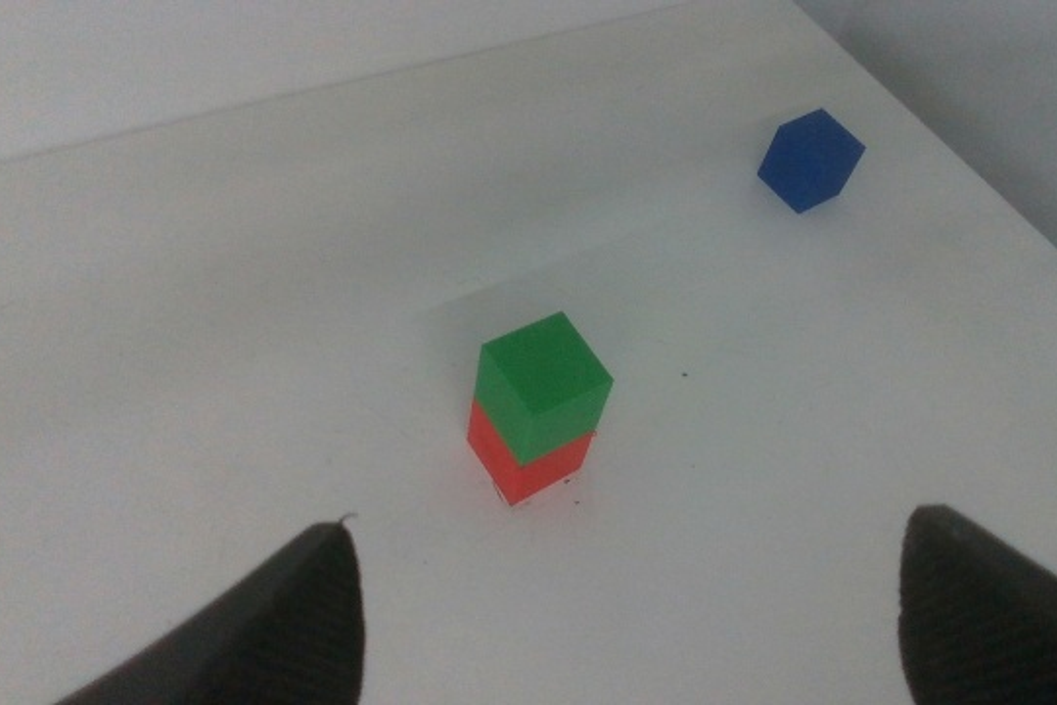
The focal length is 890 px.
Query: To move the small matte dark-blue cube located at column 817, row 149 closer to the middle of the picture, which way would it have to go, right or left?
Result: left
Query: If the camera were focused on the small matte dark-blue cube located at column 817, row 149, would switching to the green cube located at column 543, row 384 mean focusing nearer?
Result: yes
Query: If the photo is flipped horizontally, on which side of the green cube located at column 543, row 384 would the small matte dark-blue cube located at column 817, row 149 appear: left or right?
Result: left
